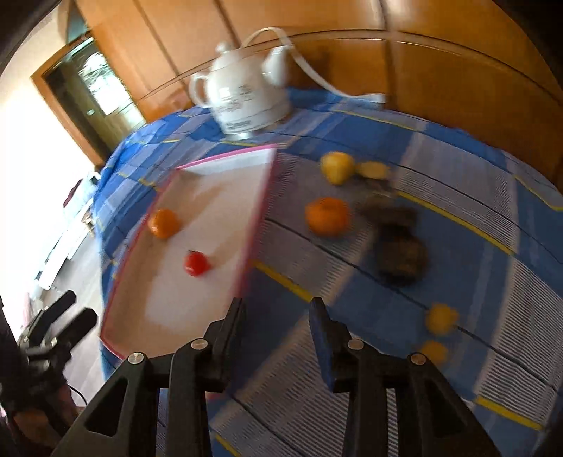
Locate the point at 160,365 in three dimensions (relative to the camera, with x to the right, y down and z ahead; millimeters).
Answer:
(-45, 46, 66)

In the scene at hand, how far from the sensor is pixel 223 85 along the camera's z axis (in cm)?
29.0

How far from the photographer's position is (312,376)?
0.480 feet

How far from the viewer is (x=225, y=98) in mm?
307

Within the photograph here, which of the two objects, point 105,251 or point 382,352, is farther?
point 105,251

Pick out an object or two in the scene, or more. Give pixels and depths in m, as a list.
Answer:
- small red tomato [196,263]: 0.209 m
- pink-rimmed white tray [260,207]: 0.221 m
- orange mandarin [163,223]: 0.260 m
- white ceramic kettle [246,95]: 0.299 m
- yellow fruit [336,167]: 0.230 m

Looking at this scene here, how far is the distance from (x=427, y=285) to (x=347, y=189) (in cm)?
13.8

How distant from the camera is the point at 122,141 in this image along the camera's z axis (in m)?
0.687

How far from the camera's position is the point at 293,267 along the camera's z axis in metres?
0.203

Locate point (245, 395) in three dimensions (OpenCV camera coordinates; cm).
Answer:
(-2.7, 12.5, 14.9)

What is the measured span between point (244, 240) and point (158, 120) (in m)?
0.899

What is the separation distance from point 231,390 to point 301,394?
0.199 feet

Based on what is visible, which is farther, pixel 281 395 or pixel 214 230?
pixel 214 230

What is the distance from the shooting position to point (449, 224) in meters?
0.176

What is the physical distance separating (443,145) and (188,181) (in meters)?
0.424

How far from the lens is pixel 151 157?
0.532 meters

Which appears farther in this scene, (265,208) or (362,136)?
(362,136)

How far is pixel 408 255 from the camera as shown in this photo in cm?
15.2
